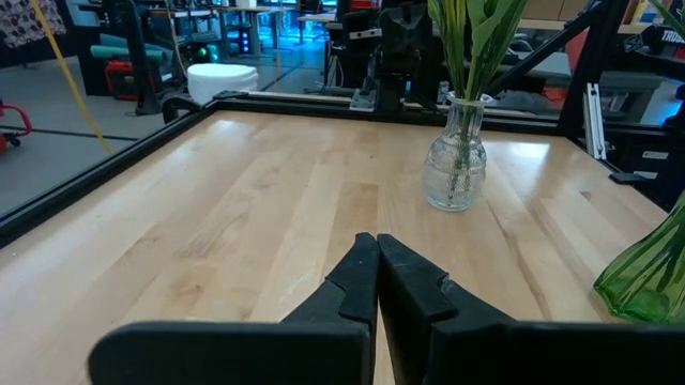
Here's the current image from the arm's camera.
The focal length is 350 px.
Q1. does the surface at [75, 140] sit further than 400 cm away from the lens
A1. Nope

